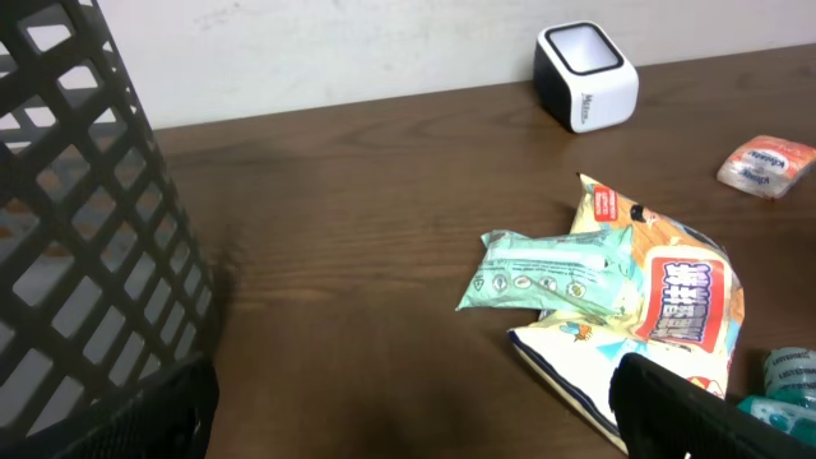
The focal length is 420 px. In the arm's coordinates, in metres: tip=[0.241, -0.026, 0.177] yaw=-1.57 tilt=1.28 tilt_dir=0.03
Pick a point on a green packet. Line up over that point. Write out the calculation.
Green packet: at (565, 273)
Spot straight below the gripper: below the image
Gap right in the image ≈ 0.096 m
Gap up in the image ≈ 0.142 m
Image right, in the arm's axes = (cos(yaw), sin(yaw)) = (cos(-1.57), sin(-1.57)) = (0.001, -1.000)
Image up, in the arm's axes = (-sin(yaw), cos(yaw)) = (1.000, 0.001)
Move = gap right · image right + gap up · image up = 0.096 · (0.001, -1.000) + 0.142 · (1.000, 0.001) = (0.142, -0.096) m
Goal = tip + move = (0.241, -0.026) + (0.142, -0.096) = (0.383, -0.122) m
Distance to move = √(0.142² + (-0.096)²) = 0.171 m
Lined up to begin with (within 0.02 m)? 0.171 ≥ 0.02, so no
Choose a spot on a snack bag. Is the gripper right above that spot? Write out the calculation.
Snack bag: at (766, 166)
Spot straight below the gripper: below the image
Gap right in the image ≈ 0.308 m
Gap up in the image ≈ 0.266 m
Image right, in the arm's axes = (cos(yaw), sin(yaw)) = (cos(-1.57), sin(-1.57)) = (0.001, -1.000)
Image up, in the arm's axes = (-sin(yaw), cos(yaw)) = (1.000, 0.001)
Move = gap right · image right + gap up · image up = 0.308 · (0.001, -1.000) + 0.266 · (1.000, 0.001) = (0.266, -0.308) m
Goal = tip + move = (0.241, -0.026) + (0.266, -0.308) = (0.507, -0.334) m
Distance to move = √(0.266² + (-0.308)²) = 0.407 m
Lined up (within 0.02 m)? 0.407 ≥ 0.02, so no
